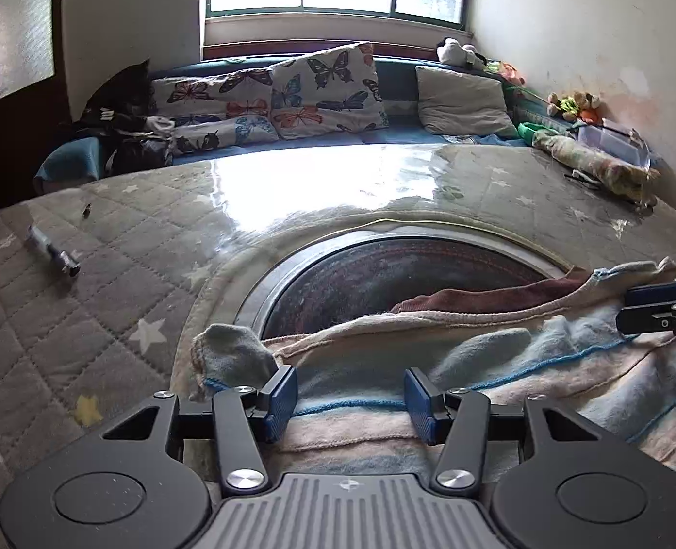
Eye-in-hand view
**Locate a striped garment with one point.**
(x=518, y=374)

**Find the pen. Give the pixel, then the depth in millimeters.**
(x=55, y=252), 242 millimeters

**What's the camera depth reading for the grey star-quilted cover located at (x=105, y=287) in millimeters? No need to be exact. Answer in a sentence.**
The distance from the camera to the grey star-quilted cover located at (x=105, y=287) is 223 millimeters.

